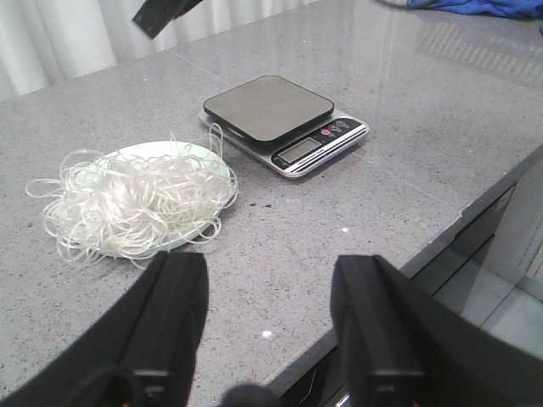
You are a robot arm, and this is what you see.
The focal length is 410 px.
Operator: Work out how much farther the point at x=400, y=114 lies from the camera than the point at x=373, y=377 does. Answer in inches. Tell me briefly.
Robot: Roughly 20.4 inches farther from the camera.
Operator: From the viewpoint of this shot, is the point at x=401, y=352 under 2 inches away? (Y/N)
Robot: N
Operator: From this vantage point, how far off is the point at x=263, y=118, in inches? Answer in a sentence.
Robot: The camera is 21.0 inches from the point at x=263, y=118.
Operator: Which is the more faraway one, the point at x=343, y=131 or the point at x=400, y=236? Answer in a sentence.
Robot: The point at x=343, y=131 is further away.
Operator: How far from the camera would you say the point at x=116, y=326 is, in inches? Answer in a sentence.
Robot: I'd estimate 3.2 inches.
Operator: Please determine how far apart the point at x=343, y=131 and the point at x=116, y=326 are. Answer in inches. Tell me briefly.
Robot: Roughly 18.6 inches.
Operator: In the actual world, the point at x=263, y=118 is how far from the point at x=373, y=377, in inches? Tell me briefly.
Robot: Approximately 18.6 inches.
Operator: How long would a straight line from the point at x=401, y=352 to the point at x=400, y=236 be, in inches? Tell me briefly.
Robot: Straight line: 13.8 inches.
